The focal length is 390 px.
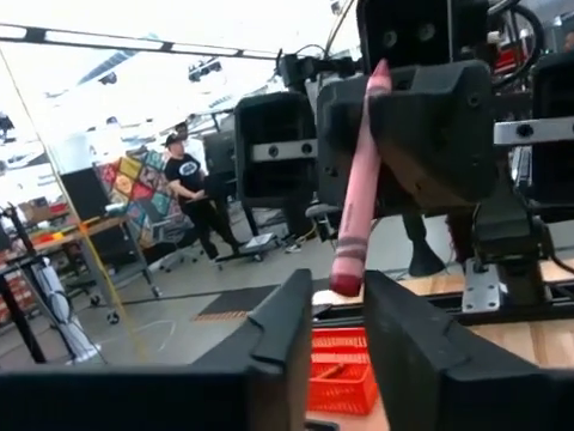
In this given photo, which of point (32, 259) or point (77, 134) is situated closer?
point (32, 259)

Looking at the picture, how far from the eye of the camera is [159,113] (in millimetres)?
5477

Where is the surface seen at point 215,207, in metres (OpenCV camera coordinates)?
(-0.835, -0.092, 4.625)

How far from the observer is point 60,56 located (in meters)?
4.53

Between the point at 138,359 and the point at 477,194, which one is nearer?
the point at 477,194

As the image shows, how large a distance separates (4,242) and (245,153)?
3522 millimetres

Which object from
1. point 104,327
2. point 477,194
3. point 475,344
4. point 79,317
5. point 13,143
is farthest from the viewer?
point 13,143

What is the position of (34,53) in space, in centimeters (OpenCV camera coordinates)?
(-277.9, -178.4, 435.8)

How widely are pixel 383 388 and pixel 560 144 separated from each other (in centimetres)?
13.7

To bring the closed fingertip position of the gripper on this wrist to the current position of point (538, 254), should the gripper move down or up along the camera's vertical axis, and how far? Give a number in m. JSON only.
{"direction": "down", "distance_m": 0.030}

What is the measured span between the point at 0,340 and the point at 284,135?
4.75 metres

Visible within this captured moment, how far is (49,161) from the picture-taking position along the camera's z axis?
4.82 meters

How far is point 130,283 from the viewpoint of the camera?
491.9 cm

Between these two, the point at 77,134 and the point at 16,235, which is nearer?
the point at 16,235

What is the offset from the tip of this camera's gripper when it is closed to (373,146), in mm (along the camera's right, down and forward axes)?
(13, -42, 13)

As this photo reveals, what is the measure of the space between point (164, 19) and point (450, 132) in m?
5.02

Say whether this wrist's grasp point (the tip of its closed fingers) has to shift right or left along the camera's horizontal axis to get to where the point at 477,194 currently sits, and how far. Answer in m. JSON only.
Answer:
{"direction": "right", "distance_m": 0.062}

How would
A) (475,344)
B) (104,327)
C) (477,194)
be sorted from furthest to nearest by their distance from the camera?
(104,327) > (477,194) > (475,344)

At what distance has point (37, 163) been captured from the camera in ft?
16.25

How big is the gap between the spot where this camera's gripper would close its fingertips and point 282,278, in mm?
3584

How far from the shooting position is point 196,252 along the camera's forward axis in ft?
18.90

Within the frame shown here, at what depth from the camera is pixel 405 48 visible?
0.20 metres

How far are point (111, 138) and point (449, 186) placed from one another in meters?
5.72

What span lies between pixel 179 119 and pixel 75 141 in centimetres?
135.8

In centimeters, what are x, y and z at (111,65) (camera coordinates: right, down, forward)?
(-218.7, -187.9, 492.8)

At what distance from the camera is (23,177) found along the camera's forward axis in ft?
16.09

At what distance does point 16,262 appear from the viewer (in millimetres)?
2904
